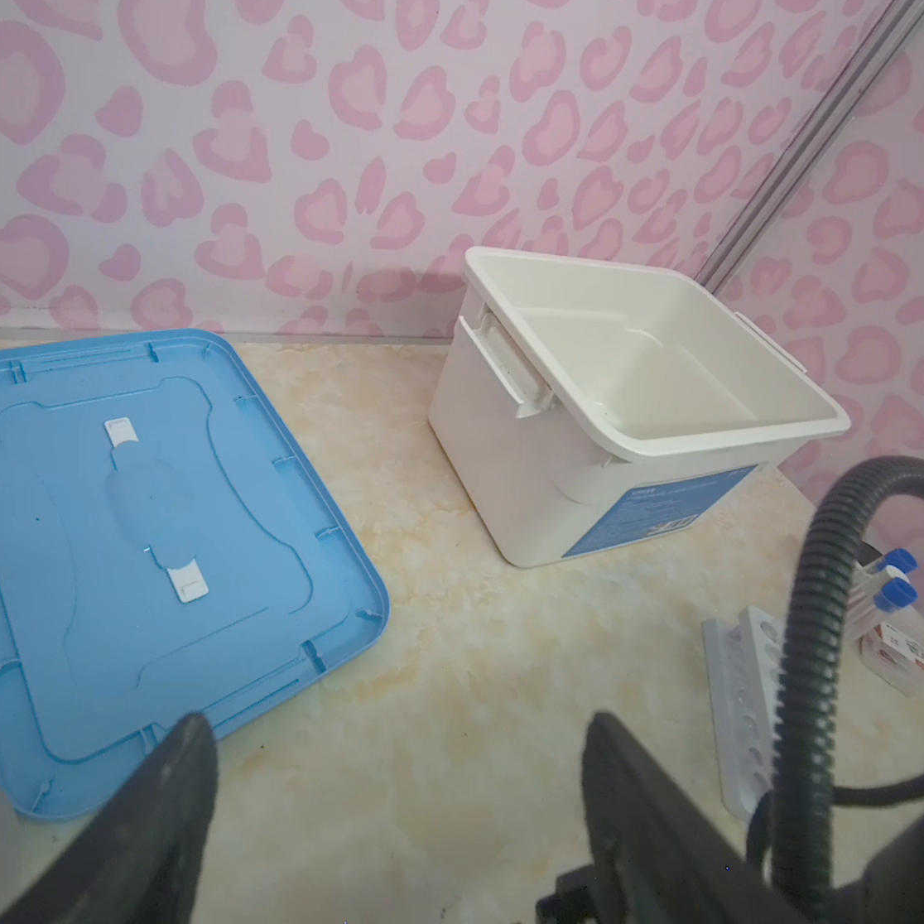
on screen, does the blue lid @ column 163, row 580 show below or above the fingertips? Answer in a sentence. In the photo, the blue lid @ column 163, row 580 is above the fingertips.
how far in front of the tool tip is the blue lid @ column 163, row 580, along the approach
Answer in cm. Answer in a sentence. Projected onto the approach axis, the distance from the fingertips to the blue lid @ column 163, row 580 comes to 23.1 cm.
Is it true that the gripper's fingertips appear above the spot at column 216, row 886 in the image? Yes.
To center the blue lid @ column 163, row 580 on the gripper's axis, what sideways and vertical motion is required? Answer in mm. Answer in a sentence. The in-plane displacement from the gripper axis to the blue lid @ column 163, row 580 amounts to 151 mm to the left and 166 mm down.
